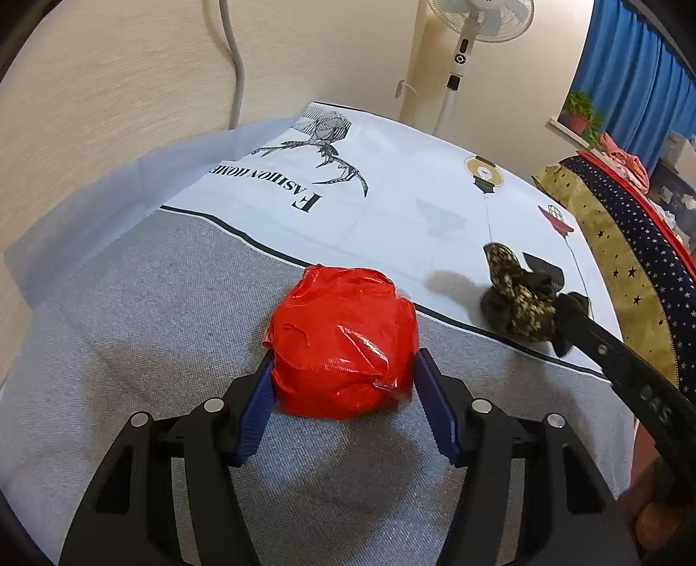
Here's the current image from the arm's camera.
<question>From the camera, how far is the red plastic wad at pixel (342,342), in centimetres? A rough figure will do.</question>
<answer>10 cm.</answer>
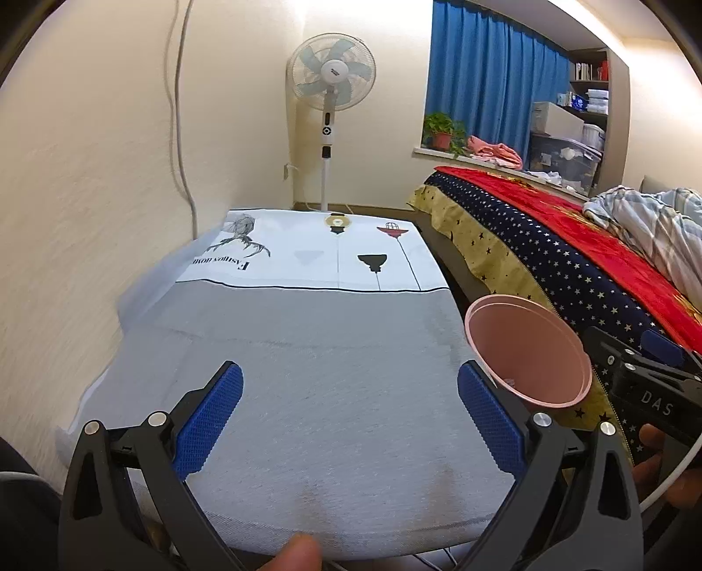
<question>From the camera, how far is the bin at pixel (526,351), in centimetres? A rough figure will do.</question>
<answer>45 cm.</answer>
